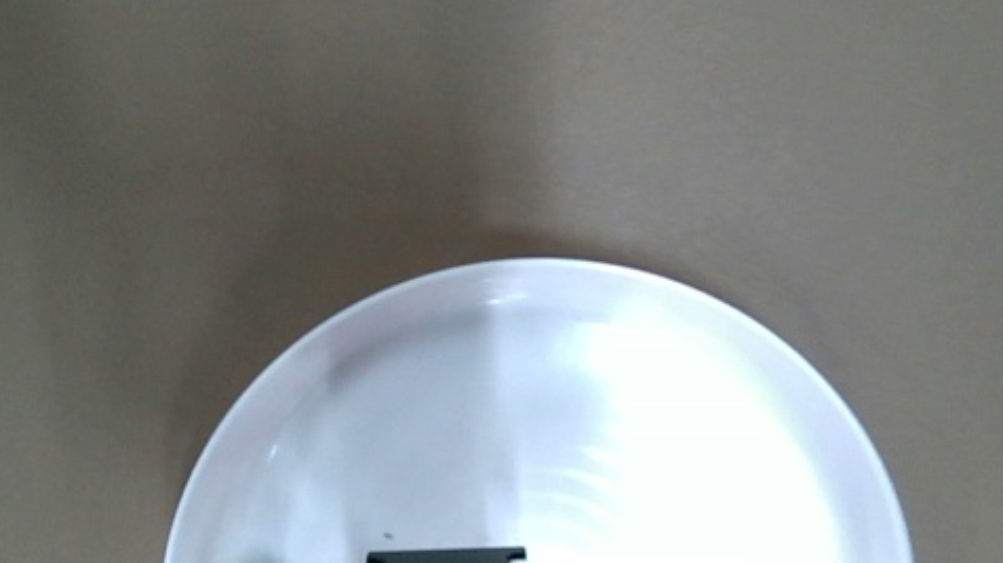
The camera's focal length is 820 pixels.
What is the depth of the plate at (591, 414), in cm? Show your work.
Real span ≈ 17.1 cm
Opposite edges: (192, 474), (902, 521)
Span in pixels = √((902 − 192)² + (521 − 474)²) = 712 px
Depth = focal length × real span / span in pixels = 820 × 17.1 / 712 = 19.7 cm
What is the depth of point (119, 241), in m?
0.203
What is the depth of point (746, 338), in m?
0.196
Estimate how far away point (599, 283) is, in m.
0.196
